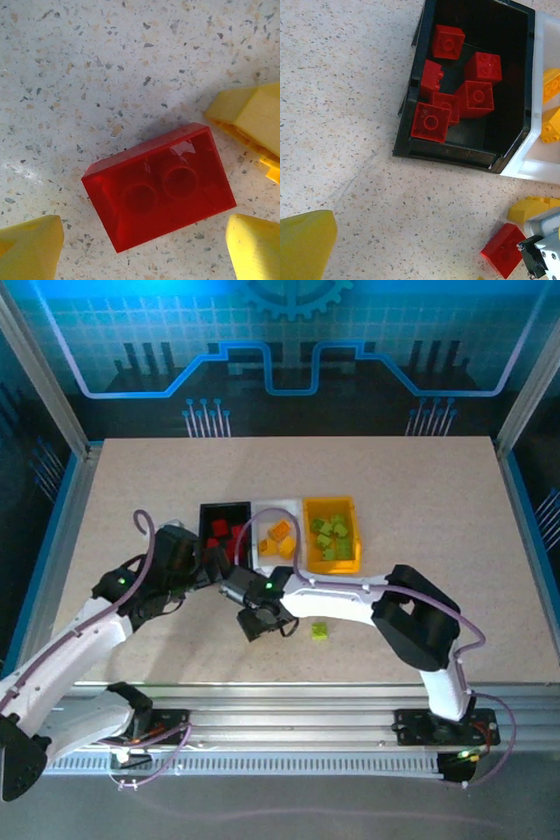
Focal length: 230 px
Q: how far till the fingertips are even with the black bin at pixel (450, 153)
A: 13.1 cm
Q: Looking at the image, how far left or right of the fingertips is the black bin at pixel (450, 153)?
A: 0.3 cm right
